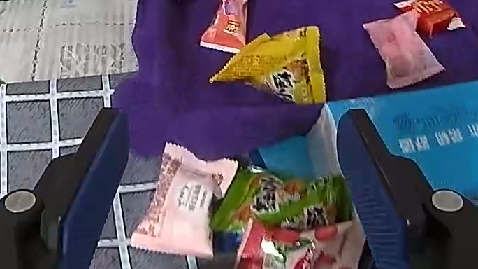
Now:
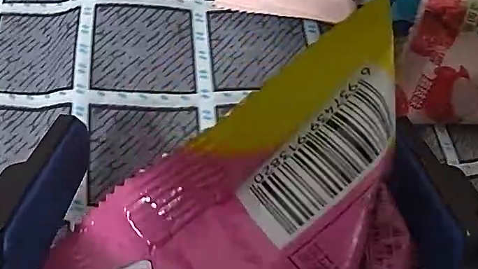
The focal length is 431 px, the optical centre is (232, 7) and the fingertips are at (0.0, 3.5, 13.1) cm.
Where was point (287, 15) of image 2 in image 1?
[173, 252]
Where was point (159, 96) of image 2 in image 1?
out of view
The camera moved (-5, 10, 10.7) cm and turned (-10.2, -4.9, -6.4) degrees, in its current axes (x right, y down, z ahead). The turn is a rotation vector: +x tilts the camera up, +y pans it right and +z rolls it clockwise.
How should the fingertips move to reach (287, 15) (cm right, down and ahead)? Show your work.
In image 1: (173, 252)
Lens distortion: too large to triangulate
Depth by eye ≈ 15.4 cm
Right of the camera = (x − centre x) × depth ÷ focal length = (287 − 232) × 15.4 ÷ 431 = 2.0 cm
Down from the camera = (y − centre y) × depth ÷ focal length = (15 − 7) × 15.4 ÷ 431 = 0.3 cm
Offset = (right, down, depth) − fingertips = (2.0, 0.3, 15.4) − (0.0, 3.5, 13.1) = (2.0, -3.2, 2.3) cm
Between the fingers? no
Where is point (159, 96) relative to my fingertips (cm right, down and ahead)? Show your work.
In image 1: out of view, so can't triangulate
Depth by eye ≈ 14.2 cm
Right of the camera = (x − centre x) × depth ÷ focal length = (159 − 232) × 14.2 ÷ 431 = -2.4 cm
Down from the camera = (y − centre y) × depth ÷ focal length = (96 − 7) × 14.2 ÷ 431 = 2.9 cm
Offset = (right, down, depth) − fingertips = (-2.4, 2.9, 14.2) − (0.0, 3.5, 13.1) = (-2.4, -0.6, 1.1) cm
Between the fingers? maybe
